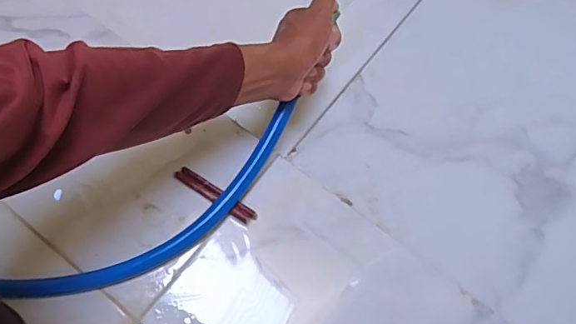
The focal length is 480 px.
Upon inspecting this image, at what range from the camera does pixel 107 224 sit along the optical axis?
1.678 ft

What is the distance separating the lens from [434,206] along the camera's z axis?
0.604 metres

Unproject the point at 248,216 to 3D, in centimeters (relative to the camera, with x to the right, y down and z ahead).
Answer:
(-4.6, 6.1, 53.2)

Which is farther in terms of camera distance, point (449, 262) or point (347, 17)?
point (347, 17)

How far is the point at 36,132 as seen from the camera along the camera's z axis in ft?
0.988

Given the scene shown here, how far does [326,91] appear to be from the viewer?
2.111 feet

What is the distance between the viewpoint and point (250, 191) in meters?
0.548

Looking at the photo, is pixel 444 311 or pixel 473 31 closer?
pixel 444 311

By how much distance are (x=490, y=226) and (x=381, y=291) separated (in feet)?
0.553

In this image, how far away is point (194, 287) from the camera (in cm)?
50.0

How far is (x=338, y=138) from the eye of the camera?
0.628m

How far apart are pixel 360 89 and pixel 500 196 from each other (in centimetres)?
21.5

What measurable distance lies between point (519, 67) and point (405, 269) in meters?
0.347

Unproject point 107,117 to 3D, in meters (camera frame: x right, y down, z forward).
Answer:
(-0.140, -0.034, 0.357)

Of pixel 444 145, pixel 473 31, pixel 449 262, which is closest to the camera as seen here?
pixel 449 262

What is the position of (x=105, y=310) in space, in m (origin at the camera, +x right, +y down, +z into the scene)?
(-0.194, 0.157, 0.475)

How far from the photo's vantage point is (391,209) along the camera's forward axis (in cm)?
59.7

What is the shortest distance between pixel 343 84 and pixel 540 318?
35.3 centimetres

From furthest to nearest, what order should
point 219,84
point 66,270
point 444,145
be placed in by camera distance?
point 444,145 → point 66,270 → point 219,84

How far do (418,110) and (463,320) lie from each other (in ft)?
0.881

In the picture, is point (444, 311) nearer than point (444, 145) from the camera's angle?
Yes

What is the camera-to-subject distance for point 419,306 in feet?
1.736

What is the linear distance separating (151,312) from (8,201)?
0.668ft
